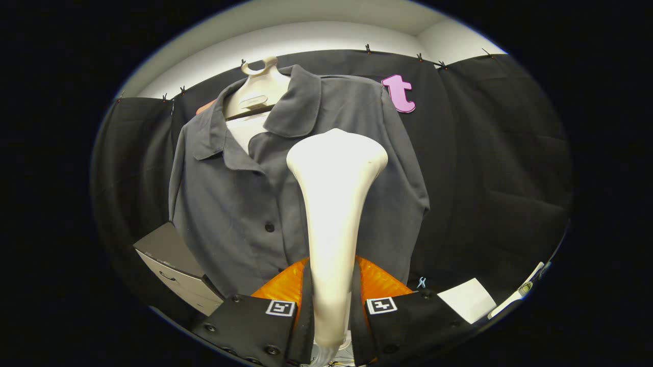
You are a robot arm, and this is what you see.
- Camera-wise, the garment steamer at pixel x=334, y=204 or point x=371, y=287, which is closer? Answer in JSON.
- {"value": "point x=371, y=287"}
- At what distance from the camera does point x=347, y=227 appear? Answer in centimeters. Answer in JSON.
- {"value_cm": 12.1}
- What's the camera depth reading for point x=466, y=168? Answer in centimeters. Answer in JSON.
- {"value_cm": 77.6}
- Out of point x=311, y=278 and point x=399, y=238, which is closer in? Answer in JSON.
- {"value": "point x=311, y=278"}
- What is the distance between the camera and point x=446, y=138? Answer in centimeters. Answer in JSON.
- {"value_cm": 81.0}
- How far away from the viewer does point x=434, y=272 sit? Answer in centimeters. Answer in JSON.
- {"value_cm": 100.6}
